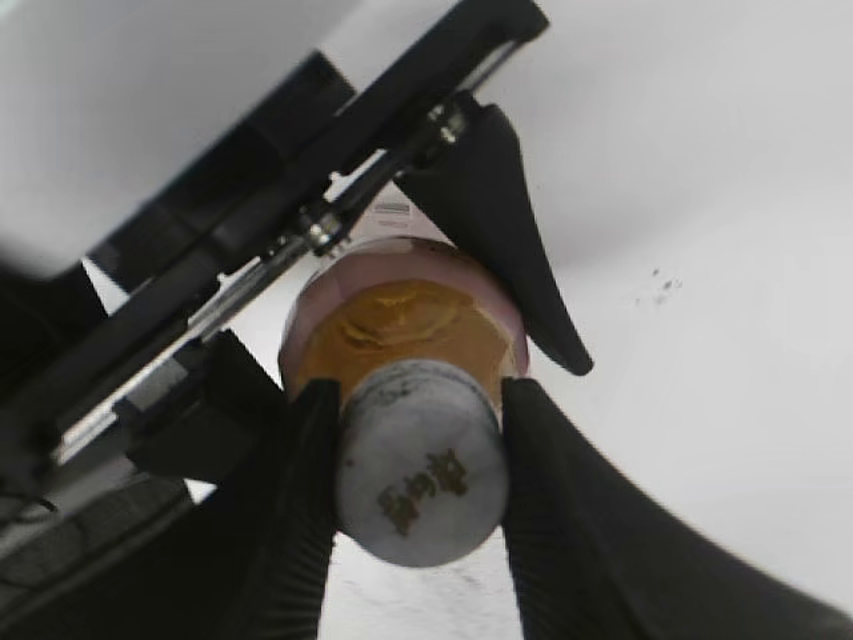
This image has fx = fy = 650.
distance from fingertips to the cap at column 423, row 464? Round it.

2 cm

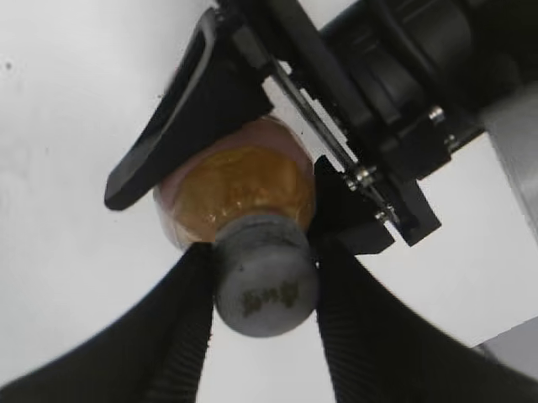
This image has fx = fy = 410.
distance from fingertips to the grey-white cap at column 265, row 286? Round it.

2 cm

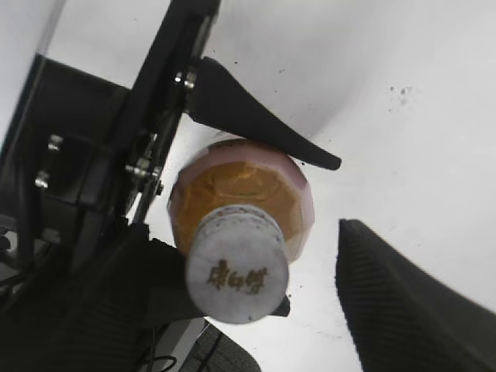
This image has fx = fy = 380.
distance from fingertips to the cap at column 236, row 267? Round it.

2 cm

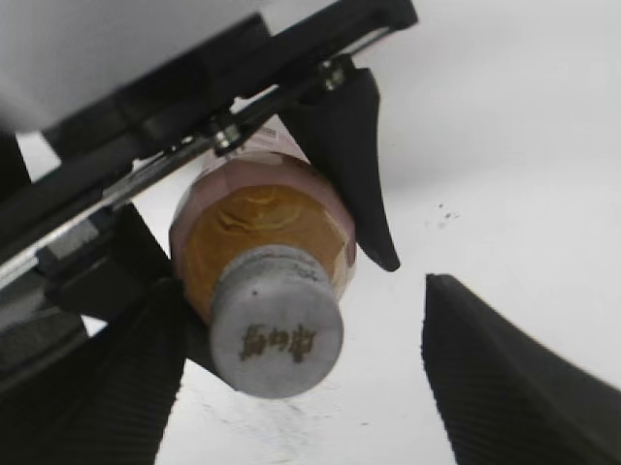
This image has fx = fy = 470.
distance from fingertips to the grey-white cap at column 277, row 333? Round it.

2 cm

